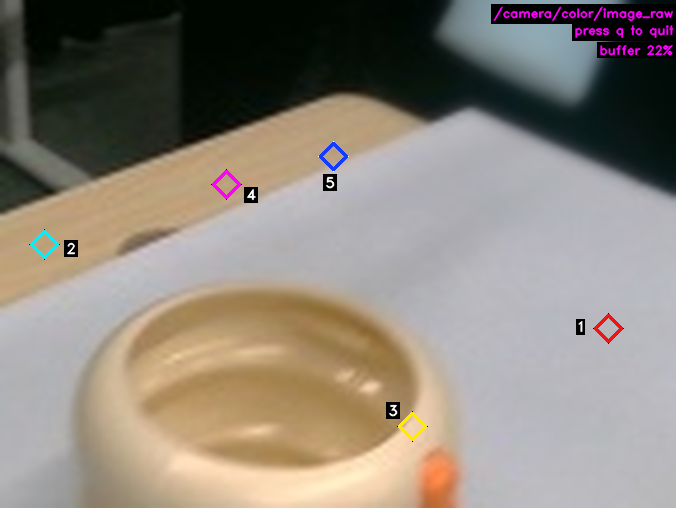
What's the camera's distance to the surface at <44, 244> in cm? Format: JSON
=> {"estimate_cm": 52.2}
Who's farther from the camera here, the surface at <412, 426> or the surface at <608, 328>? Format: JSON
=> {"estimate": "surface at <608, 328>"}
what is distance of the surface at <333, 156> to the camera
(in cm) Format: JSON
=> {"estimate_cm": 64.8}
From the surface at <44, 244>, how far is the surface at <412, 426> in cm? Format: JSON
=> {"estimate_cm": 32.2}
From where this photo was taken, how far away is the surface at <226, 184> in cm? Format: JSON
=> {"estimate_cm": 60.0}
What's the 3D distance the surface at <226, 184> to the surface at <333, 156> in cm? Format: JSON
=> {"estimate_cm": 8.2}
